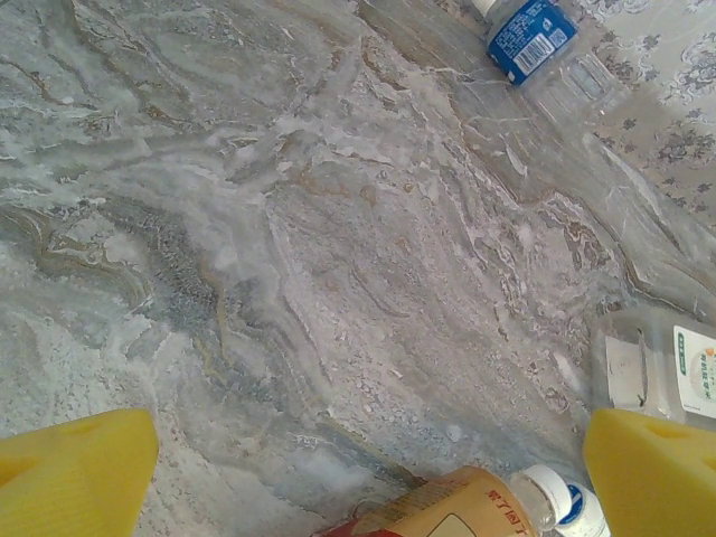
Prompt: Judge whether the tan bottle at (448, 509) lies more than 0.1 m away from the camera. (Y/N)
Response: Y.

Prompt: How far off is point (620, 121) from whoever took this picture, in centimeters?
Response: Around 45.5 cm.

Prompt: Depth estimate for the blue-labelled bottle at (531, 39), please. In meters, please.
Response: Around 0.366 m.

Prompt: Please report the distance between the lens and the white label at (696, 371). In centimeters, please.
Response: Around 31.3 cm.

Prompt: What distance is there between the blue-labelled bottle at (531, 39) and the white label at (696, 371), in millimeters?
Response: Around 290 mm.

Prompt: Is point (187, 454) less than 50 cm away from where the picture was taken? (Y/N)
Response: Y.

